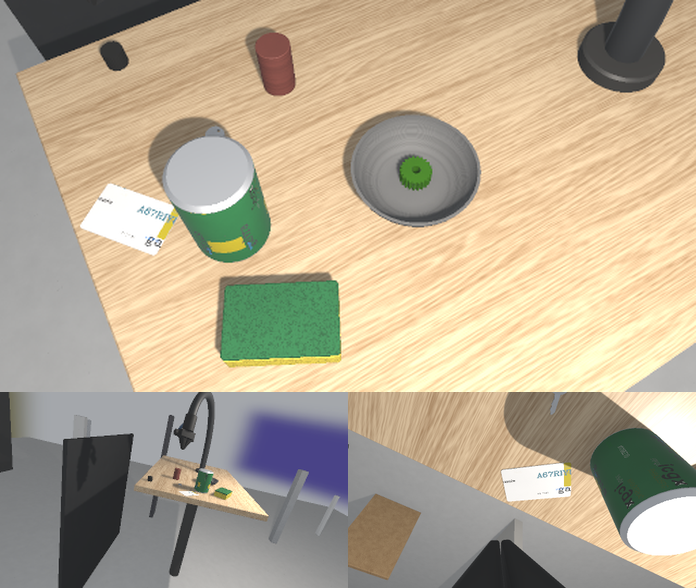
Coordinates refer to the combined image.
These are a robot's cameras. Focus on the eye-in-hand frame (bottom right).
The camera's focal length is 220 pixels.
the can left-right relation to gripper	Right
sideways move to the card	6.4 cm to the right
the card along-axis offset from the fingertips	19.0 cm
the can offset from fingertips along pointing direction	7.0 cm
